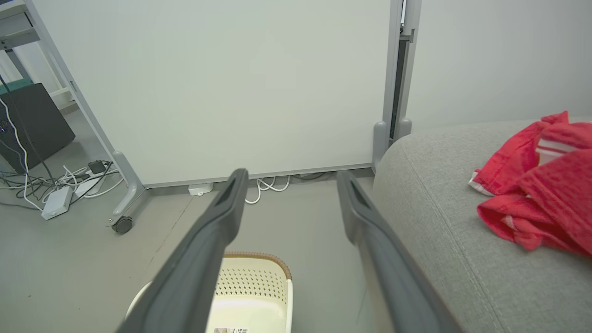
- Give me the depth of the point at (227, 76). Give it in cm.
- 67.0 cm
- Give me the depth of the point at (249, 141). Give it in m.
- 0.792 m
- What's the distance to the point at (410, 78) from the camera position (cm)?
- 66.0 cm
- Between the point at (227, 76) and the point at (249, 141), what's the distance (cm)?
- 22.3 cm
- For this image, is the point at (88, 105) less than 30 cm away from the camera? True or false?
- false
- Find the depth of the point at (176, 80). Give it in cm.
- 67.8 cm
